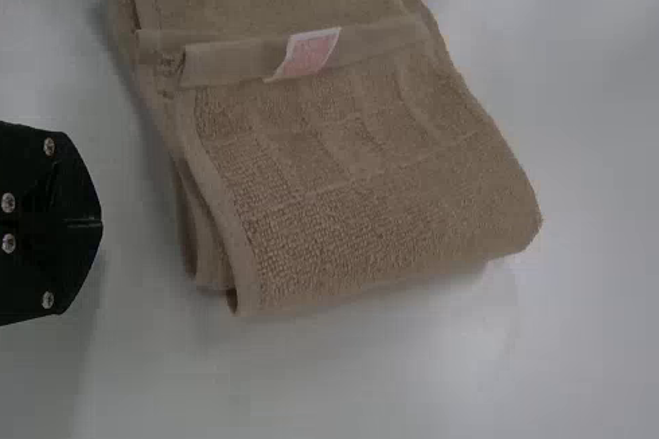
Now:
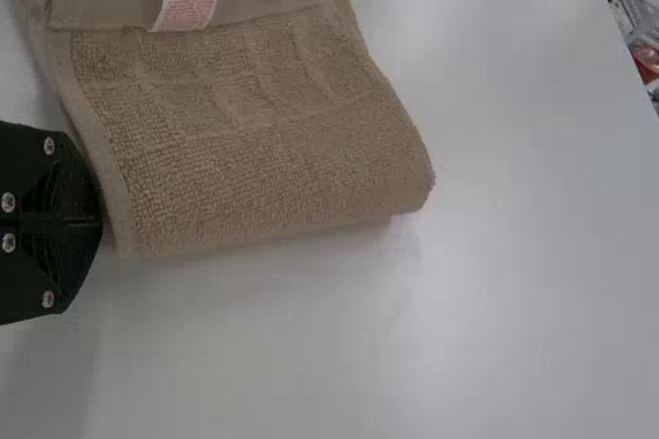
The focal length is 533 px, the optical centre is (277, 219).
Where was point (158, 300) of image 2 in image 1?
[340, 341]
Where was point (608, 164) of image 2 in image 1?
out of view
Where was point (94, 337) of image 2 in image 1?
[292, 378]
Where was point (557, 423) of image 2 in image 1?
out of view
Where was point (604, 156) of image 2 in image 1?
out of view
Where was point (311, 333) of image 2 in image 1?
[476, 374]
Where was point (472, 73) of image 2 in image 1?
[587, 102]
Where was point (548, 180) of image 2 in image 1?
out of view
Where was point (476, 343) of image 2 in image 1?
[625, 384]
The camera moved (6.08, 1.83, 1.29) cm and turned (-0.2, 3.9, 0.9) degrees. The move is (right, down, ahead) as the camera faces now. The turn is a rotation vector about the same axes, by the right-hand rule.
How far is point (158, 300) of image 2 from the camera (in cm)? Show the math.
Same point in image 1: (340, 341)
Lens distortion: small
With the camera's turn undone = (340, 341) rotated by (0.2, -3.9, -0.9) degrees = (305, 338)
Parallax in x = 305 − 158 = 147 px
Pixels from centre = 305 − 277 = 28 px
Depth = (focal length × move right − pixels from centre × move ahead) ÷ parallax = (533 × 6.08 − 28 × 1.29) ÷ 147 = (3240.64 − 36.12) ÷ 147 = 3204.52 ÷ 147 = 21.8 cm
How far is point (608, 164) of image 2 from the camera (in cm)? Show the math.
Same point in image 1: out of view, so can't triangulate
Depth ≈ 42.9 cm
